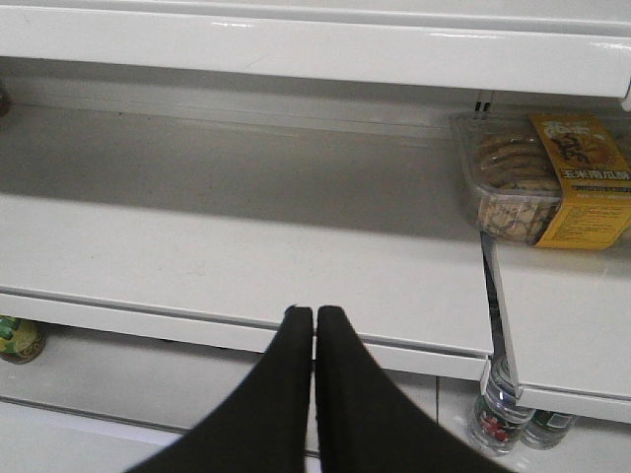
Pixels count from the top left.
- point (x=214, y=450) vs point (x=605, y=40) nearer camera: Point (x=214, y=450)
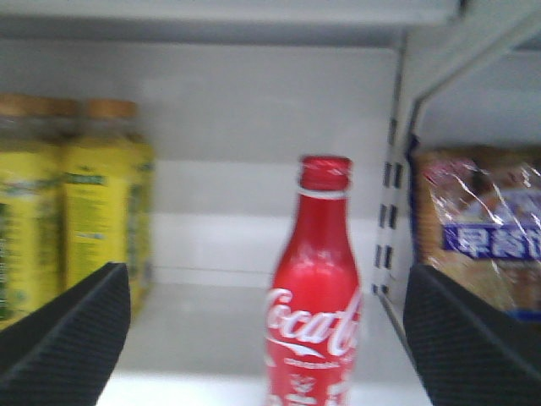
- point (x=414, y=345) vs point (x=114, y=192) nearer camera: Point (x=414, y=345)
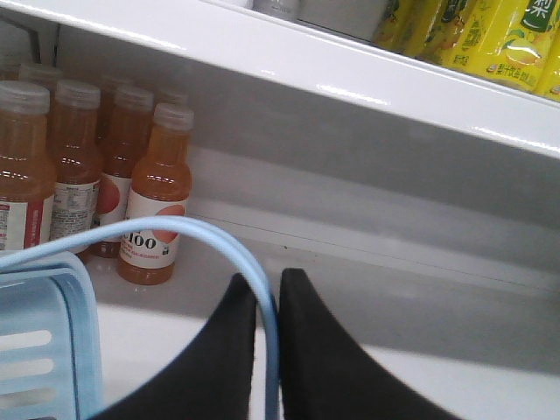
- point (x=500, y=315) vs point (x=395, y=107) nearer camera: Point (x=395, y=107)
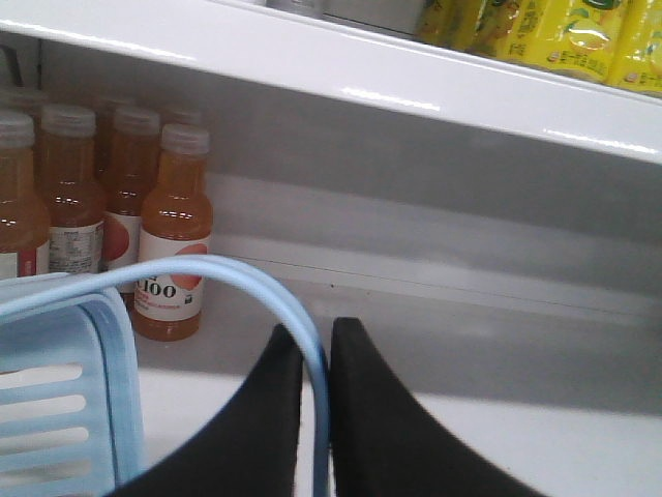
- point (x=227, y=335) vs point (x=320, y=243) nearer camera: Point (x=227, y=335)
